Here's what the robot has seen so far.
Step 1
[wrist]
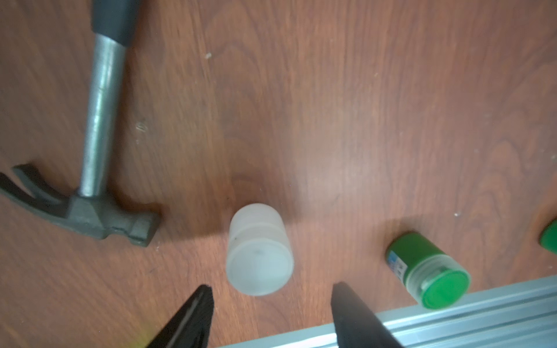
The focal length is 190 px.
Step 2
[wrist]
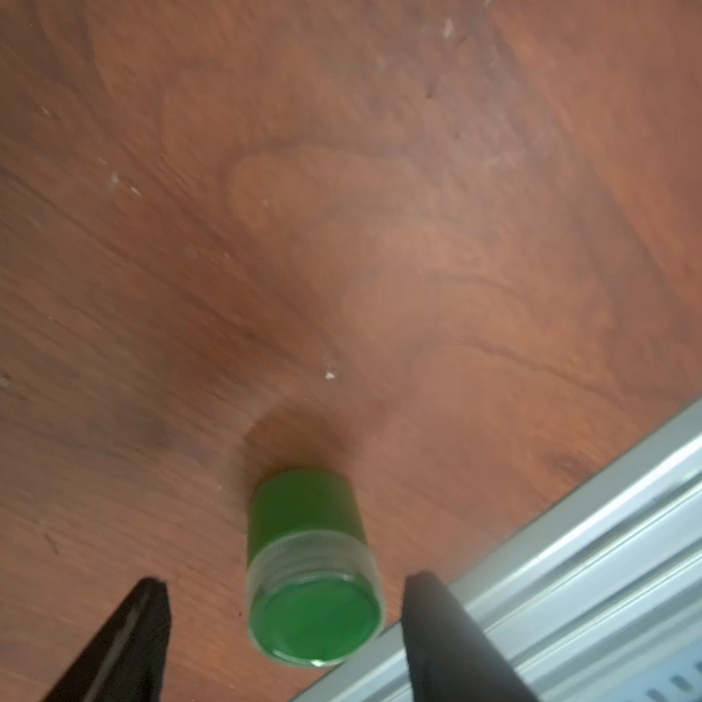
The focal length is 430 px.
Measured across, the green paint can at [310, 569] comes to 32 millimetres.
